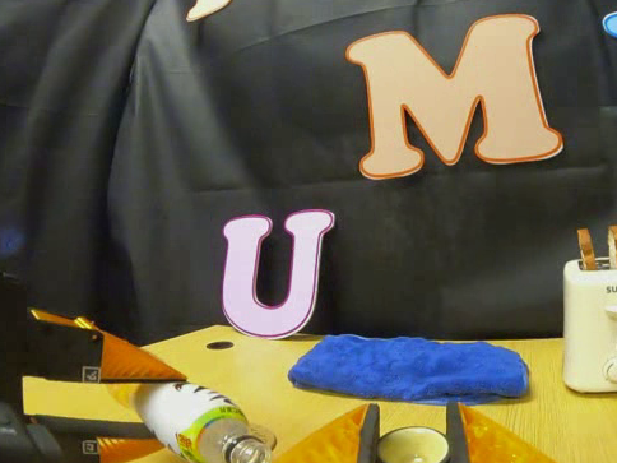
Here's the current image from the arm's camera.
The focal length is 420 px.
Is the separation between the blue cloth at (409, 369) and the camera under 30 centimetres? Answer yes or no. no
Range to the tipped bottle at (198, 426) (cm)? 21.8 centimetres
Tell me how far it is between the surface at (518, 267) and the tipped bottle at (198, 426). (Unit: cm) 60.5 centimetres
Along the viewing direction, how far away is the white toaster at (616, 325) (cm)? 32.9 centimetres
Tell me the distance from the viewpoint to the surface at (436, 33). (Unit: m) 0.692 metres
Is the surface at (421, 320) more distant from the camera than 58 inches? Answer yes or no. no
